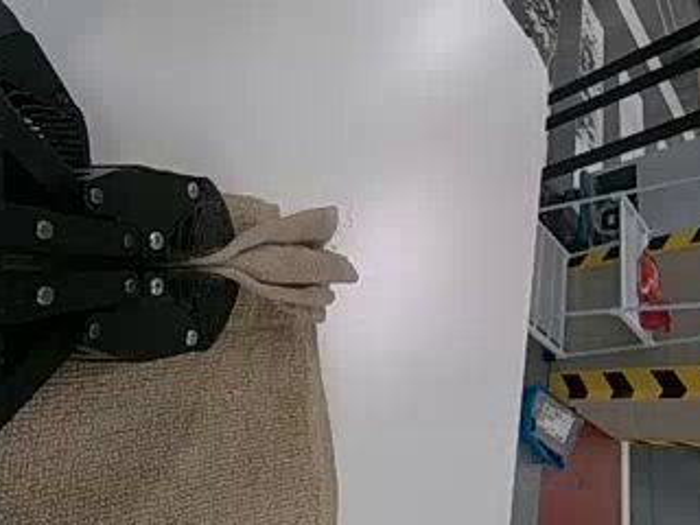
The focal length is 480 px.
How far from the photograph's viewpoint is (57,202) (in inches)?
5.94

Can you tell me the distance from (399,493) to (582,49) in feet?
12.906

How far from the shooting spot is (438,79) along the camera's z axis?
1.552 feet

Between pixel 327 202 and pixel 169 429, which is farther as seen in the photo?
pixel 327 202

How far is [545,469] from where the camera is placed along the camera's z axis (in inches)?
77.97

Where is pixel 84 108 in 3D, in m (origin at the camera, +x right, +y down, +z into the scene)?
(-0.136, -0.080, 0.259)

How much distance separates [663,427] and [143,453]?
245.2 centimetres

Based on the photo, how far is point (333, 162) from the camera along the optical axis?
0.359 meters

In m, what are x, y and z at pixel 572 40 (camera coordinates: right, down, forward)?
(1.609, -1.614, 3.273)

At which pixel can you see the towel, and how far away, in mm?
(178, 436), 227 mm

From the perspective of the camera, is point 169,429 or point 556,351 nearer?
point 169,429

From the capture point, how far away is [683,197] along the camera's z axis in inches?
78.91

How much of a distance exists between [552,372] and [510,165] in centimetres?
179.5

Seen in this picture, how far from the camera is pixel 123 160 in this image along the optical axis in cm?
26.4

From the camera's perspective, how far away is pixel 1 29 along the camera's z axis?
186 millimetres

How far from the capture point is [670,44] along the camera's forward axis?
1560 millimetres

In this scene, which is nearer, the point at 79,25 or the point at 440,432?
the point at 79,25

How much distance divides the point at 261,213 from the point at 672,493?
3678mm
